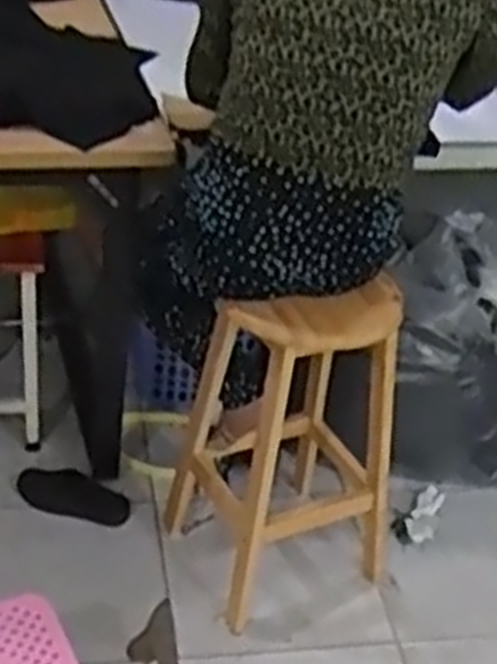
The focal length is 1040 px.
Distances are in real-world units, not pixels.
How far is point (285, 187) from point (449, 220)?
2.282 ft

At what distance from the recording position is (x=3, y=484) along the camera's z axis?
2.07m

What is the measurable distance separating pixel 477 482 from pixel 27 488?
0.92 m

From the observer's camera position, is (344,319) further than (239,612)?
No

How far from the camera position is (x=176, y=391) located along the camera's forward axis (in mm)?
2229

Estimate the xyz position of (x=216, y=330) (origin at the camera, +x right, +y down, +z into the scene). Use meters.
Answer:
(-0.051, -0.002, 1.700)

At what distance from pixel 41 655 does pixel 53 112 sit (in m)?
0.76

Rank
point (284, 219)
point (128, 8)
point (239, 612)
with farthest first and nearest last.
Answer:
1. point (128, 8)
2. point (239, 612)
3. point (284, 219)

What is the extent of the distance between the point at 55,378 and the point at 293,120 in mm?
1046

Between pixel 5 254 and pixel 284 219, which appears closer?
pixel 284 219

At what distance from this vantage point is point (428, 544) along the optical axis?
6.587ft

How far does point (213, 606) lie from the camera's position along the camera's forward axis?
1.81 metres

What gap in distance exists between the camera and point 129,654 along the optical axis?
1747 millimetres

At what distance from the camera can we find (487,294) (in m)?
2.14

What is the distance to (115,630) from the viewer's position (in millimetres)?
1797

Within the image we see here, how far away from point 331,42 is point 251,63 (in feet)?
0.35

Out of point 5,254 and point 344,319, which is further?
point 5,254

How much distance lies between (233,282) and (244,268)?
0.093 ft

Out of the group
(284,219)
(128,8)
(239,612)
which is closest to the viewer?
(284,219)

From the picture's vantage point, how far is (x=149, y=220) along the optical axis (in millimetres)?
1742

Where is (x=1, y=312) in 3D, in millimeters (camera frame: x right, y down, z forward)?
(-601, -43, 2596)

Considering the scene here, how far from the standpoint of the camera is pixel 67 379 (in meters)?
2.29

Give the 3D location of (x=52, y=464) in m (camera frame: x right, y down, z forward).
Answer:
(-0.401, 0.272, 2.135)
